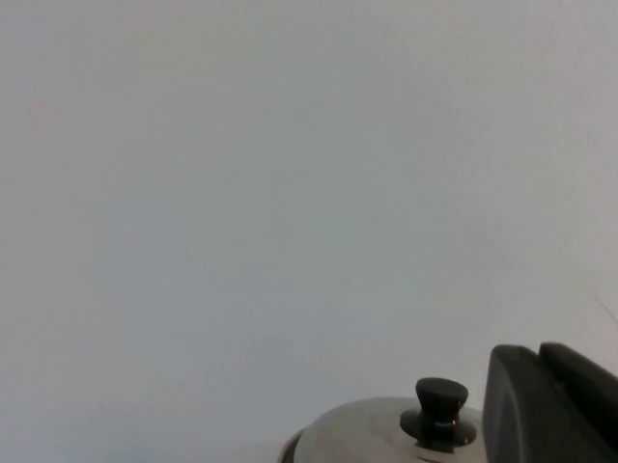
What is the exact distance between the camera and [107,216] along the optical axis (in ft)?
1.896

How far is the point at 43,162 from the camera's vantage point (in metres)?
0.564

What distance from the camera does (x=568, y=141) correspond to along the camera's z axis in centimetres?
59.9

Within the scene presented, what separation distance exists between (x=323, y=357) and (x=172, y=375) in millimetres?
158

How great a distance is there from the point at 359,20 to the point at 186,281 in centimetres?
30.8

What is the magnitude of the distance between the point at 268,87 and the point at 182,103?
85 mm

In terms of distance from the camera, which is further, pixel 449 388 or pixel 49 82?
pixel 49 82

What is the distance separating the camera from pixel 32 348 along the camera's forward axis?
1.935 feet

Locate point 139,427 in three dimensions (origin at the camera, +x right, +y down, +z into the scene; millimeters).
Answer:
(-172, 196, 610)

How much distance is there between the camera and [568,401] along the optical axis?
87 millimetres

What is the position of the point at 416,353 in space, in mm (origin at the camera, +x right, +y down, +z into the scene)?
(119, 122, 625)

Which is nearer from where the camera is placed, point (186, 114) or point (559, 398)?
point (559, 398)

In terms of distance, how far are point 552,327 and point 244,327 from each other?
33.0 cm

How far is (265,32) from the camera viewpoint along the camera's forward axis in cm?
56.0

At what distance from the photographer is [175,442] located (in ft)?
2.021

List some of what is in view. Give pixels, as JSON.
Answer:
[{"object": "lid", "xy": [366, 433]}]

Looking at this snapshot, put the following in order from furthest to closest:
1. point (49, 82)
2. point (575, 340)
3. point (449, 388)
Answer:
point (575, 340) → point (49, 82) → point (449, 388)

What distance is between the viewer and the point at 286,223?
0.593 metres
